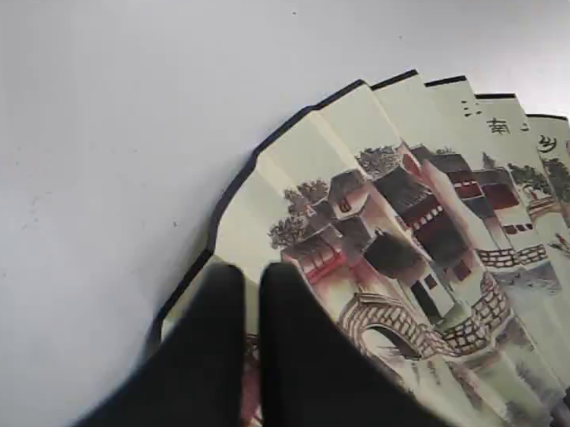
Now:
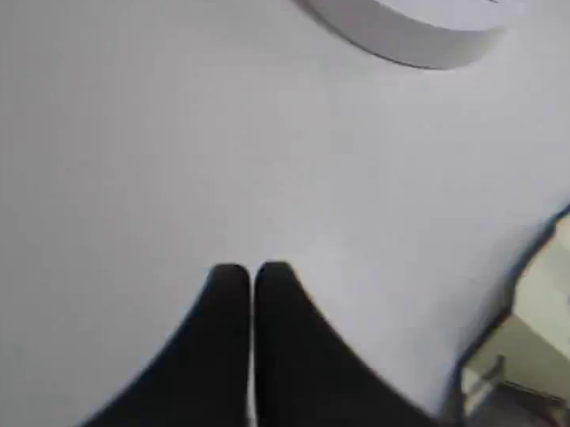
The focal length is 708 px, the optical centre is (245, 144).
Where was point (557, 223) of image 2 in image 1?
[257, 157]
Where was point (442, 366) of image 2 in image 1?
[141, 321]
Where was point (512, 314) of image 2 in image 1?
[212, 256]
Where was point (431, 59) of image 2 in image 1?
out of view
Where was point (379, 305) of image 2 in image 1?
[71, 261]
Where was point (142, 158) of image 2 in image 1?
out of view
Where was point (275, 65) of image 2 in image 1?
out of view
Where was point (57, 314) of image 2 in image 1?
out of view
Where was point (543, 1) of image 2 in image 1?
out of view
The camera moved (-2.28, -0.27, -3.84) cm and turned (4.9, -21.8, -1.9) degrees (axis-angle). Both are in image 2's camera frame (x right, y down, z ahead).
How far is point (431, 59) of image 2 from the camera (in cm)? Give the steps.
Same point in image 1: out of view, so can't triangulate
Depth by eye ≈ 39.9 cm
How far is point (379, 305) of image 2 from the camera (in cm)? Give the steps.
Same point in image 1: (71, 261)
Lens distortion: small
Corrected for the turn = (71, 261) rotated by (-4.9, 21.8, 1.9) degrees = (339, 320)
Disparity in x = 339 − 379 = -40 px
Pixels from centre = 339 − 245 = 94 px
Depth = (focal length × move right − pixels from centre × move ahead) / disparity = (708 × (-2.28) − 94 × (-3.84)) / (-40) = (-1614.24 − (-360.96)) / (-40) = -1253.28 / (-40) = 31.3 cm
